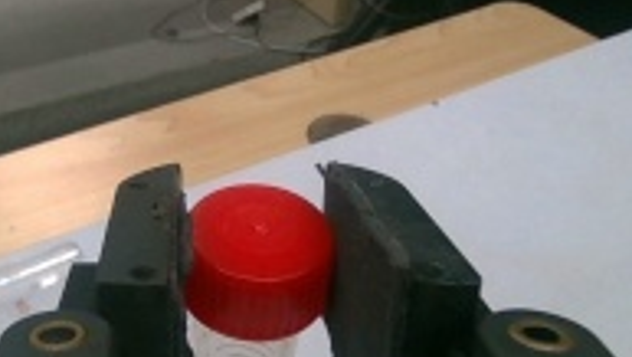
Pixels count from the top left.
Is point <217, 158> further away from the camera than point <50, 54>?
no
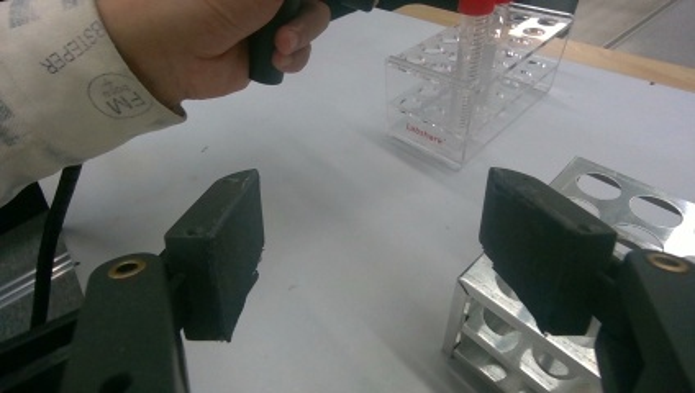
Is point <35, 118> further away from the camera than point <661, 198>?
yes
